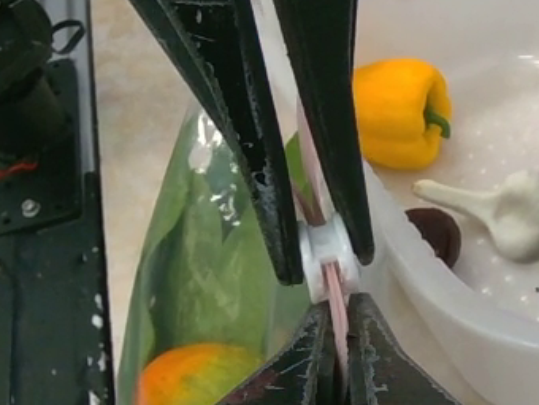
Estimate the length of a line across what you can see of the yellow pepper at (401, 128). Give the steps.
True size ~ 7.9 cm
Opposite edges: (401, 59), (401, 169)
Size in the image = 169 - 59 = 110 px
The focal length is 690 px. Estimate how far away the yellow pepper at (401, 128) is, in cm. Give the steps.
Depth = focal length * true size / size in the image = 690 * 7.9 / 110 = 49.6 cm
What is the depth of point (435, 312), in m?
0.29
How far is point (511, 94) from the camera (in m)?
0.56
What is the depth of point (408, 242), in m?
0.31
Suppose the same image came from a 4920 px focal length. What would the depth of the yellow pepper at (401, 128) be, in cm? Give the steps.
Depth = focal length * true size / size in the image = 4920 * 7.9 / 110 = 353.3 cm
